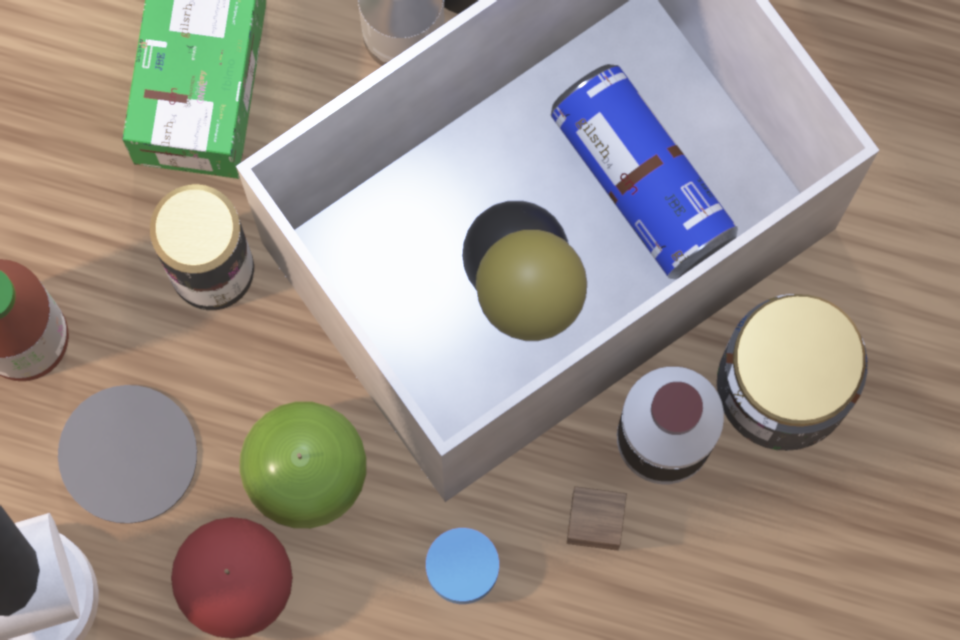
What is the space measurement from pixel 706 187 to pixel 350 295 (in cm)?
23.2

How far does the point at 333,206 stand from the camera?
2.010 m

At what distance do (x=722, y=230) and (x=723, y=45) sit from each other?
11.3 cm

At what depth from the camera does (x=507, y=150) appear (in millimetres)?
2017

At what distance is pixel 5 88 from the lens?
202.6cm

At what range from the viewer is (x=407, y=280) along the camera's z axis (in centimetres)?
200.2

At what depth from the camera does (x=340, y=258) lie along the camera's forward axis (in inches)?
78.93

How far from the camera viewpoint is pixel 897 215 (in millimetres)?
2013

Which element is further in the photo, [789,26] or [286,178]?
[789,26]

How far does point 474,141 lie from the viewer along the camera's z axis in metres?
2.018

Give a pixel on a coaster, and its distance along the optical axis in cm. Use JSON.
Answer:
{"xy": [127, 454], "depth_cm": 198.2}

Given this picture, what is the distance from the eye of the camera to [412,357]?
1.994m

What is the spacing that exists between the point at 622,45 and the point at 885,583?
377 millimetres

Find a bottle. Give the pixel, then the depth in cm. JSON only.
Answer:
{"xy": [669, 425], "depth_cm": 186.0}

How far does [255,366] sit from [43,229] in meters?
0.160

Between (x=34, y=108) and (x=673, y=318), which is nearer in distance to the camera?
(x=673, y=318)

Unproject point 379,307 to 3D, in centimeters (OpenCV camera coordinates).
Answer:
(-6.3, -0.8, 199.9)

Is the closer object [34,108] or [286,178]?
[286,178]

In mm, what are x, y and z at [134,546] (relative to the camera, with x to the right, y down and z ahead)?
(-213, 140, 1976)
